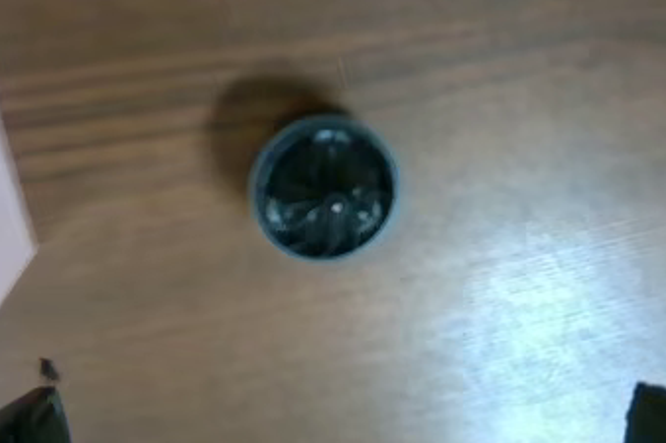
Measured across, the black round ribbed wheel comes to 49 mm.
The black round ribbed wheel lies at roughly 214 mm from the camera.
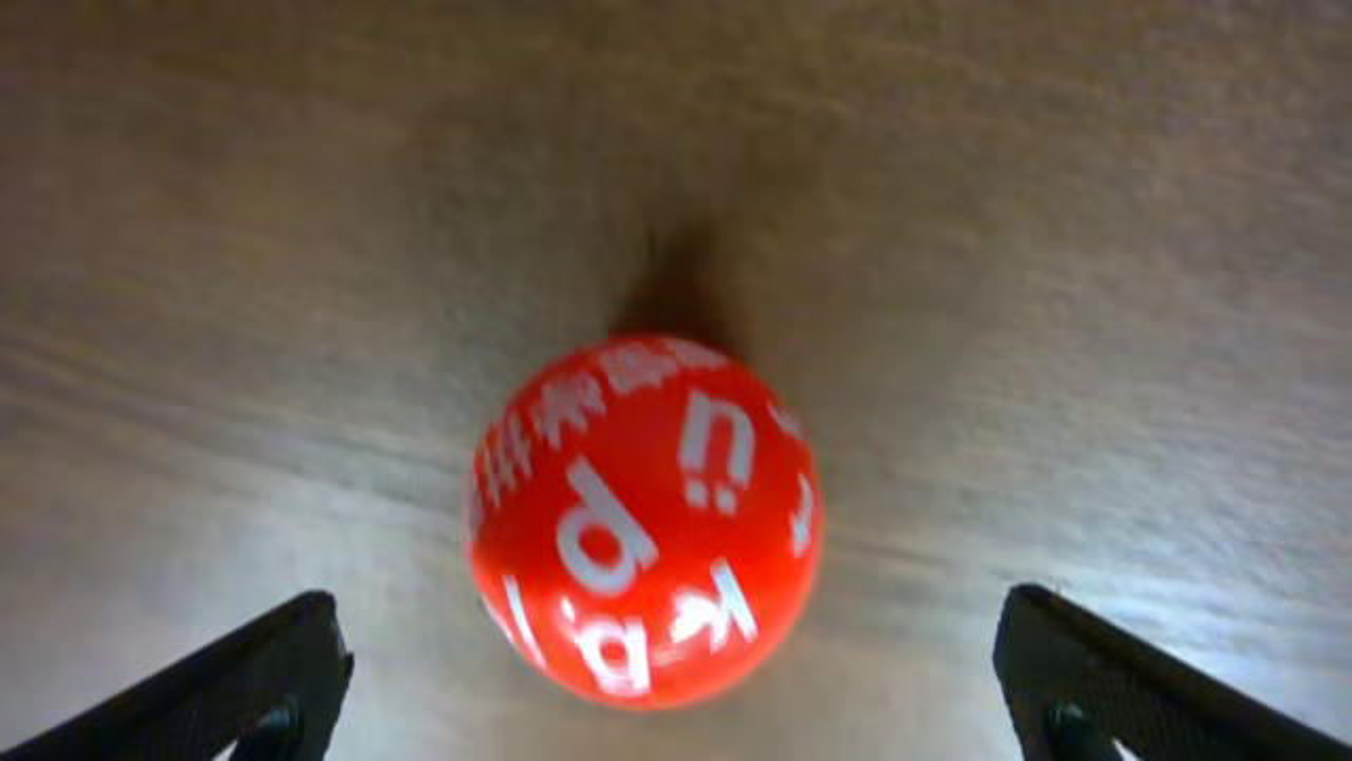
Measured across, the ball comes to 59 mm.
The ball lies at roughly 99 mm from the camera.
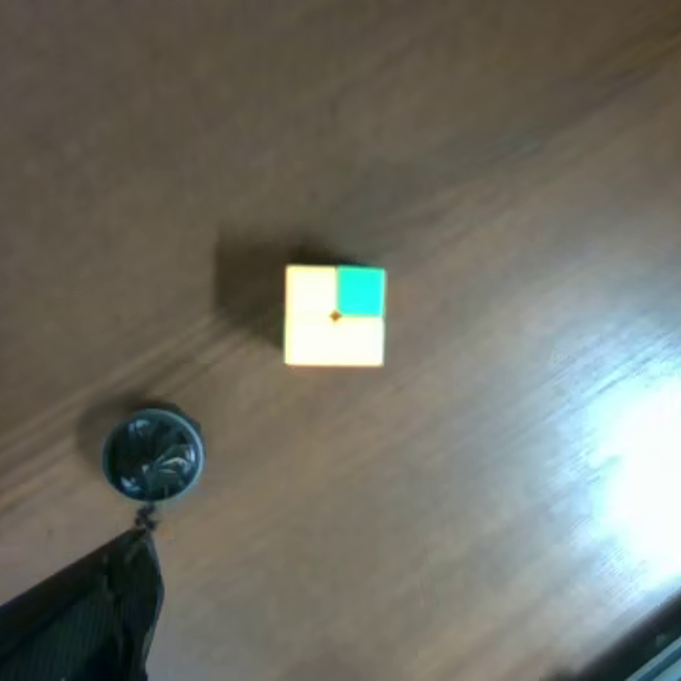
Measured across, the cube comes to 49 mm.
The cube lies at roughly 306 mm from the camera.
